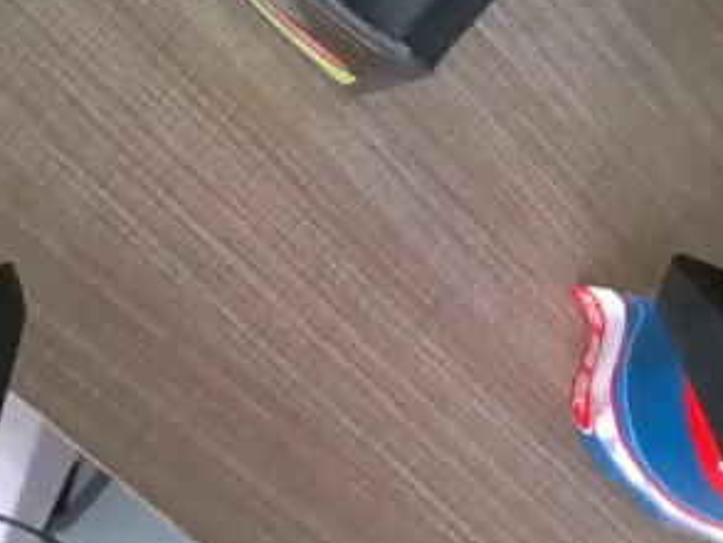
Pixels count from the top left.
From this vantage point, how far off is the blue-and-red flat packet at (647, 423) (m)? 0.206m
Given 0.2m, is the spot at pixel (70, 272) nearer the camera than that? nope
distance from the spot at pixel (70, 272) to the blue-and-red flat packet at (647, 423) (m)? 0.166m
If I drew a straight line from the spot at pixel (450, 482) to the spot at pixel (198, 156), how long would it be (m)? 0.132m
More than 0.6m between the camera and the spot at pixel (277, 144)? nope
What is the distance between the camera and the spot at pixel (102, 164) (m)? 0.234m
